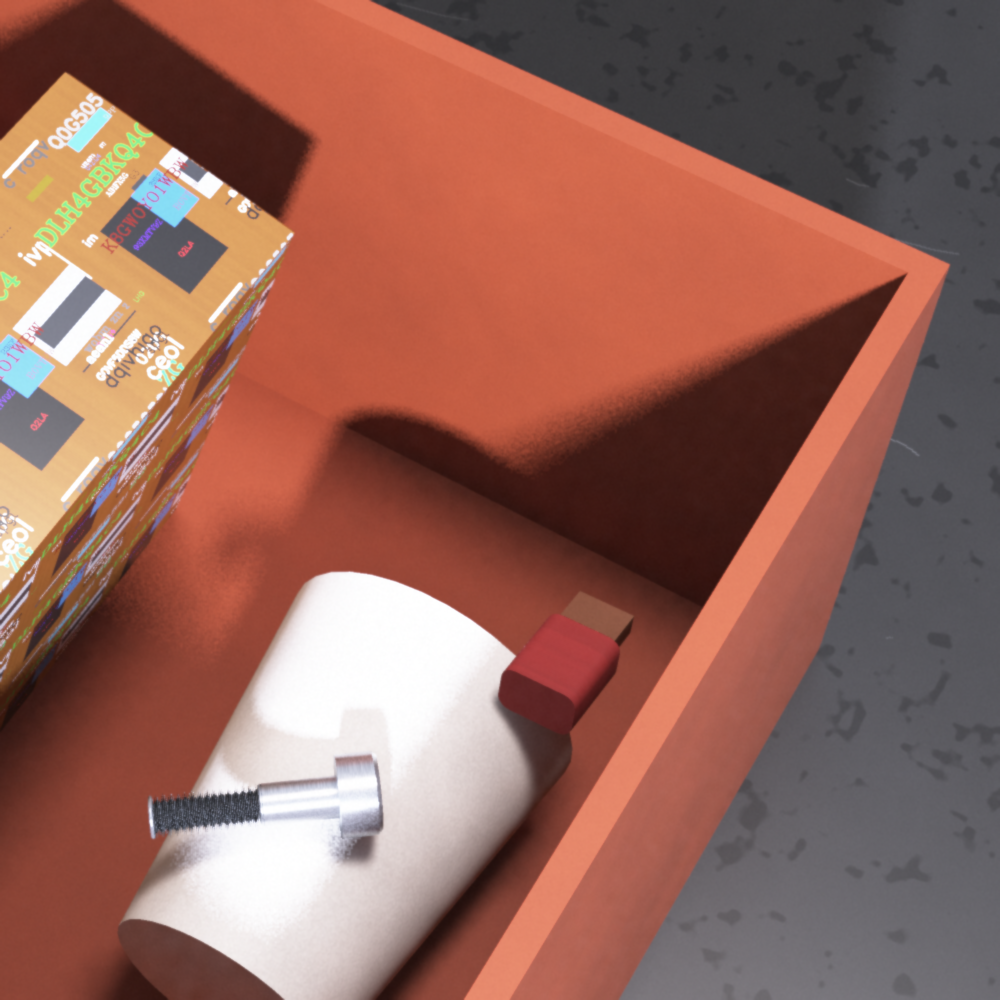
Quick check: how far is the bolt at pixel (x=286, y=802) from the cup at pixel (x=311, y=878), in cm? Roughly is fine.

2 centimeters

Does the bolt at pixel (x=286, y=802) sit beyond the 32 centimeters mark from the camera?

yep

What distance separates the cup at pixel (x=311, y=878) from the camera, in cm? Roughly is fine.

53 centimeters

